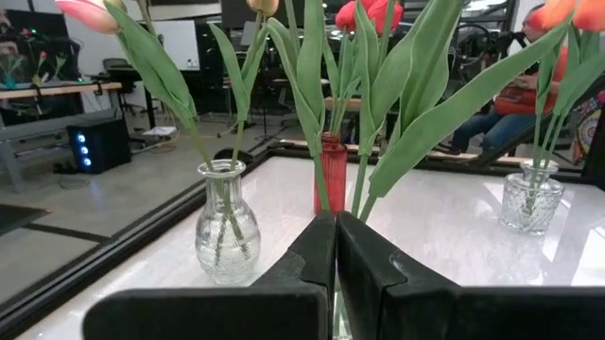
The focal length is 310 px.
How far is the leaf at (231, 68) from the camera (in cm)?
30.3
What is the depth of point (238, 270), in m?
0.347
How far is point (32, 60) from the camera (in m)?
3.038
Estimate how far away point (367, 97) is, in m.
0.184
